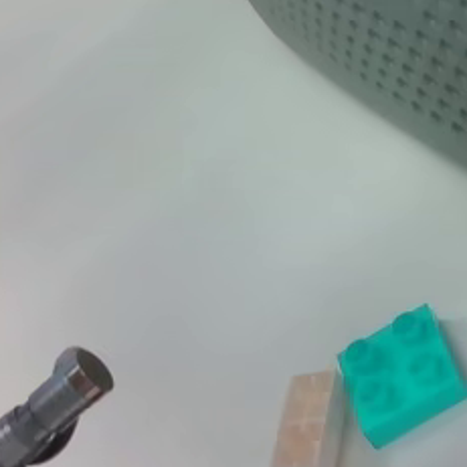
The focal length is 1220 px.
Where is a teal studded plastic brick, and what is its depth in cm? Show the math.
Position in the image: (403, 379)
Endpoints: (351, 404), (448, 348)
Apparent size = sqrt((448 - 351)**2 + (404 - 348)**2) = 112 px
Real size ~ 3.2 cm
Distance from the camera = focal length * real size / apparent size = 1220 * 3.2 / 112 = 34.9 cm
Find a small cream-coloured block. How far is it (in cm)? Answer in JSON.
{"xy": [308, 439], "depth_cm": 34.9}
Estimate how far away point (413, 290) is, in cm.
38.0
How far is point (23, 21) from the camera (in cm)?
63.4
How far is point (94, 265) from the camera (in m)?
0.464
